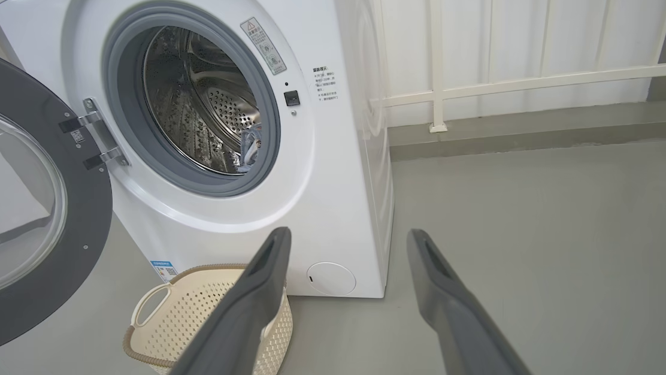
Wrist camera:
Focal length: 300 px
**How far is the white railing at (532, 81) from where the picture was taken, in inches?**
40.6in.

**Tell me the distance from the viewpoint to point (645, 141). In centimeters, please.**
99.3cm.

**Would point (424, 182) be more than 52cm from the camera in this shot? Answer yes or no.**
Yes.

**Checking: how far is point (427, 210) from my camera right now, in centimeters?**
88.8cm.

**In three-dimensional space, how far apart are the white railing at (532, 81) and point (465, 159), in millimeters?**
355mm.

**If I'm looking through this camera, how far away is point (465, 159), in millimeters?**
1136mm.

